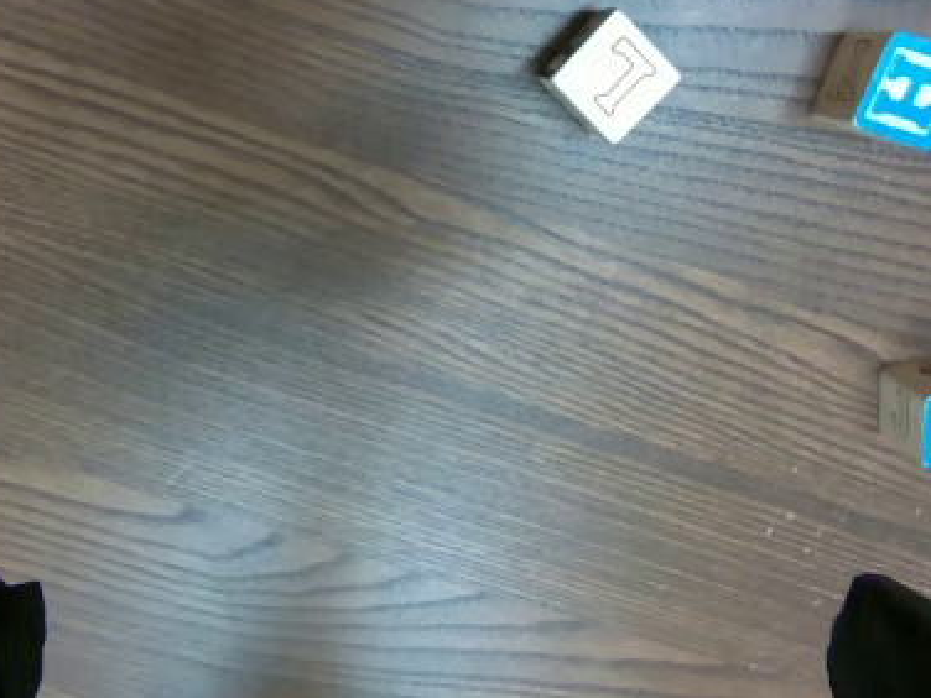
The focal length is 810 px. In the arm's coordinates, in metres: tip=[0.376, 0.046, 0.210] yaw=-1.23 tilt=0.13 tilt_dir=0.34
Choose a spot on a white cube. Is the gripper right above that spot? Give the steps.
White cube: pixel (612, 75)
Spot straight below the gripper: (402, 240)
Gap right in the picture ~ 0.066 m
Gap up in the picture ~ 0.061 m
Picture right, in the arm's axes = (cos(yaw), sin(yaw)) = (cos(-1.23), sin(-1.23)) = (0.334, -0.942)
Picture up, in the arm's axes = (-sin(yaw), cos(yaw)) = (0.942, 0.334)
Move = gap right * picture right + gap up * picture up = 0.066 * (0.334, -0.942) + 0.061 * (0.942, 0.334) = (0.080, -0.042) m
Goal = tip + move = (0.376, 0.046) + (0.080, -0.042) = (0.456, 0.004) m
Length of the move = sqrt(0.080**2 + (-0.042)**2) = 0.090 m
Lined up (within 0.02 m)? 0.090 >= 0.02, so no
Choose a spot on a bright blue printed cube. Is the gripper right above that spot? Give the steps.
Bright blue printed cube: pixel (900, 77)
Spot straight below the gripper: (402, 240)
Gap right in the picture ~ 0.157 m
Gap up in the picture ~ 0.062 m
Picture right, in the arm's axes = (cos(yaw), sin(yaw)) = (cos(-1.23), sin(-1.23)) = (0.334, -0.942)
Picture up, in the arm's axes = (-sin(yaw), cos(yaw)) = (0.942, 0.334)
Move = gap right * picture right + gap up * picture up = 0.157 * (0.334, -0.942) + 0.062 * (0.942, 0.334) = (0.111, -0.127) m
Goal = tip + move = (0.376, 0.046) + (0.111, -0.127) = (0.487, -0.081) m
Length of the move = sqrt(0.111**2 + (-0.127)**2) = 0.169 m
Lined up (within 0.02 m)? 0.169 >= 0.02, so no
